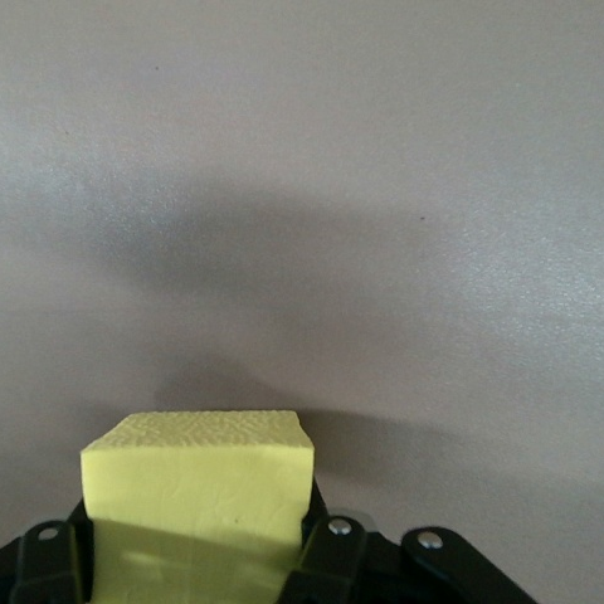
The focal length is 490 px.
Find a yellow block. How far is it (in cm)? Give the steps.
Pixel: (195, 496)
Opposite edges: (86, 507), (307, 507)
Apparent span = 307 - 86 = 221 px
Real span ≈ 5.7 cm
Depth = focal length · real span / apparent span = 490 · 5.7 / 221 = 12.6 cm
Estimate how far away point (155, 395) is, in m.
0.207
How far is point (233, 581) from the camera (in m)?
0.123
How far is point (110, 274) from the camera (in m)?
0.208
